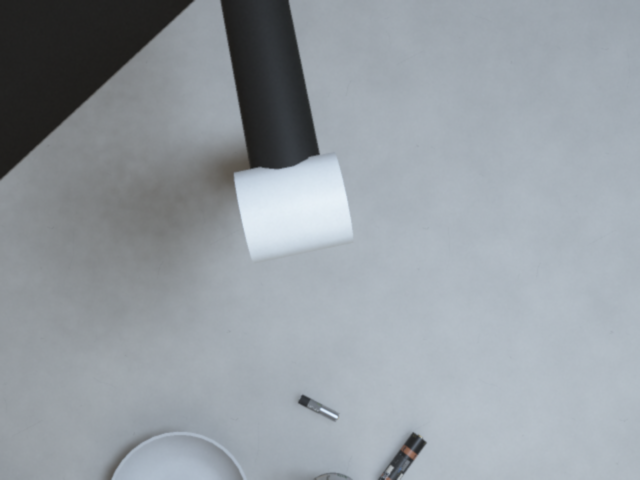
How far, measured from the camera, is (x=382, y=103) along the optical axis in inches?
39.43

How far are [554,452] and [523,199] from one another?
0.886 feet

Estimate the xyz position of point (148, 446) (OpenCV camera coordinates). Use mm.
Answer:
(-173, 209, 912)

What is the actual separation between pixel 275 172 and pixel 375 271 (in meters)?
0.49

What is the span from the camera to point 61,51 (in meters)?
1.76

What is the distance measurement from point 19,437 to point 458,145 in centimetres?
56.4

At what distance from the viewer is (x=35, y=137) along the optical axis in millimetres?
1736

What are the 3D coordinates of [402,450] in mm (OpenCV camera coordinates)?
(85, 217, 928)

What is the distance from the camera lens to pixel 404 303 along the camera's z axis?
967 millimetres

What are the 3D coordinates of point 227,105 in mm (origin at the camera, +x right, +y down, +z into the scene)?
(-103, -149, 1002)

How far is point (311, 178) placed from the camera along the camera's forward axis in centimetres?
48.6

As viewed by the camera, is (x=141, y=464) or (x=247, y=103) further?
(x=141, y=464)

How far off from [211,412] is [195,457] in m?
0.05

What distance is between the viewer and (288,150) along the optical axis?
497mm

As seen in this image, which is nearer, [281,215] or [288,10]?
[281,215]

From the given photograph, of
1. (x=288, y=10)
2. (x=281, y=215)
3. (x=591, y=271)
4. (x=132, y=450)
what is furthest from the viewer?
(x=591, y=271)

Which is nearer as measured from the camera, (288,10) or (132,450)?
(288,10)

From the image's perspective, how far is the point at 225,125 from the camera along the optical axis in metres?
1.00

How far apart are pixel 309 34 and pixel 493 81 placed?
0.21m

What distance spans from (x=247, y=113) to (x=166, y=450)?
1.700ft

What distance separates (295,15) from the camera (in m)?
1.02

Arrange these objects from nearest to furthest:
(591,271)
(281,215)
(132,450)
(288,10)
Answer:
1. (281,215)
2. (288,10)
3. (132,450)
4. (591,271)

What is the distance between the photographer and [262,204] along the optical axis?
0.48 meters
